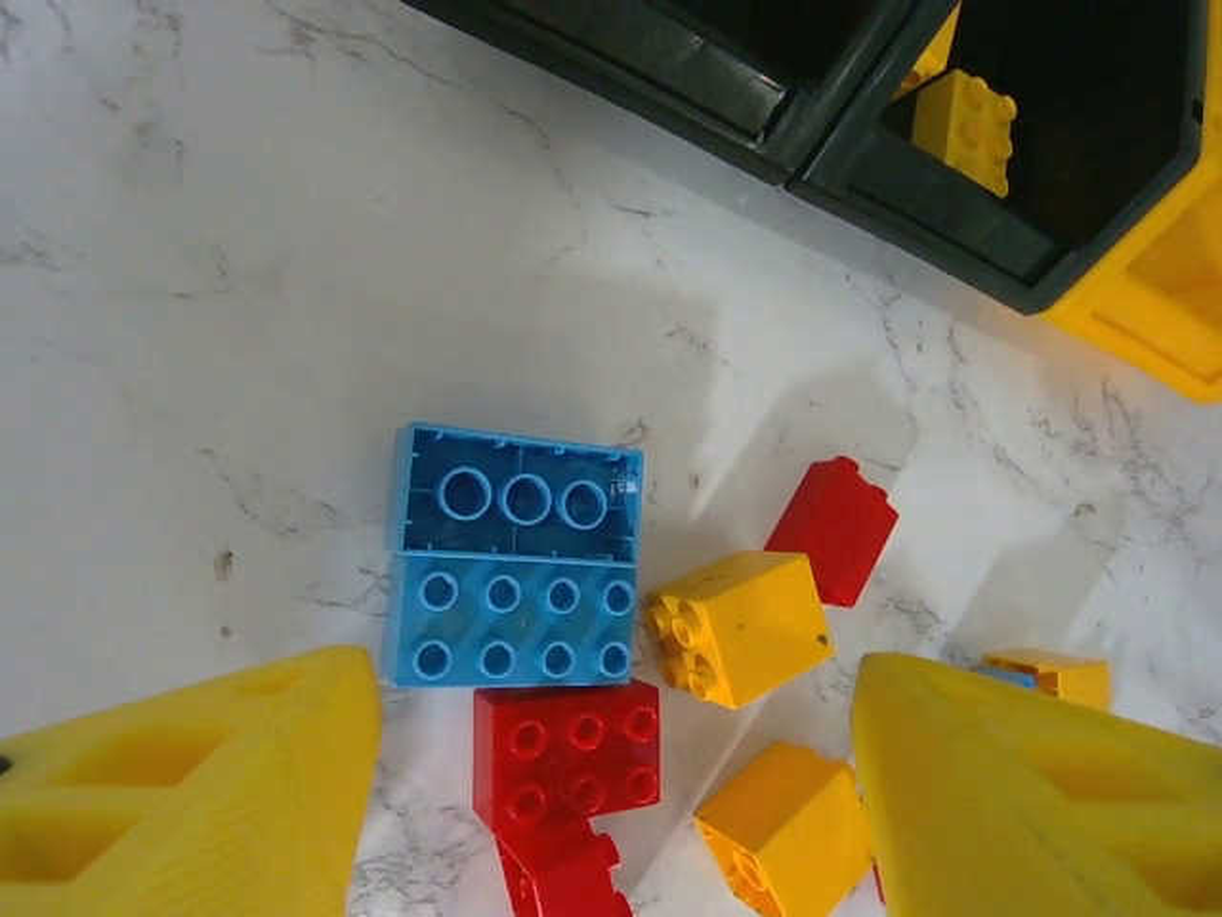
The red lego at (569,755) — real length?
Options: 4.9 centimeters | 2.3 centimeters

4.9 centimeters

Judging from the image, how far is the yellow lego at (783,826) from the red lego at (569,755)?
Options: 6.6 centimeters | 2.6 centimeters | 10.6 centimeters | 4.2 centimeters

6.6 centimeters

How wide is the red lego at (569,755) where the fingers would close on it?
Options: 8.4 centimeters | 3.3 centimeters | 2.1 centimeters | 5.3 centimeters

3.3 centimeters

